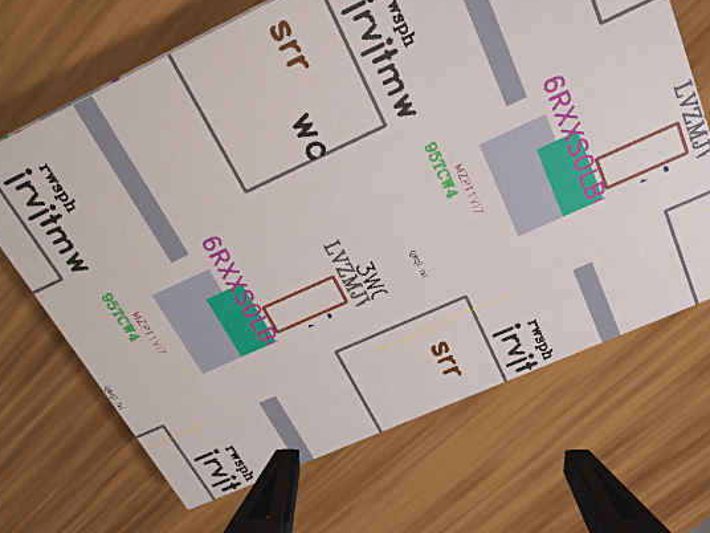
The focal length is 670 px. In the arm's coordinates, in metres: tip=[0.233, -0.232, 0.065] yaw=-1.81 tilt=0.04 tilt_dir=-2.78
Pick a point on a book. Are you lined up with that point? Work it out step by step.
Book: at (375, 190)
Where the gripper would land: (383, 191)
Error right in the picture ~ -0.002 m
Error up in the picture ~ 0.000 m
Picture right, in the arm's axes = (cos(yaw), sin(yaw)) = (cos(-1.81), sin(-1.81)) = (-0.237, -0.972)
Picture up, in the arm's axes = (-sin(yaw), cos(yaw)) = (0.972, -0.237)
Move = error right * picture right + error up * picture up = -0.002 * (-0.237, -0.972) + 0.000 * (0.972, -0.237) = (0.000, 0.002) m
New position = tip + move = (0.233, -0.232) + (0.000, 0.002) = (0.233, -0.230) m
Distance to move = sqrt(0.000**2 + 0.002**2) = 0.002 m
Lined up (within 0.02 m)? 0.002 < 0.02, so yes
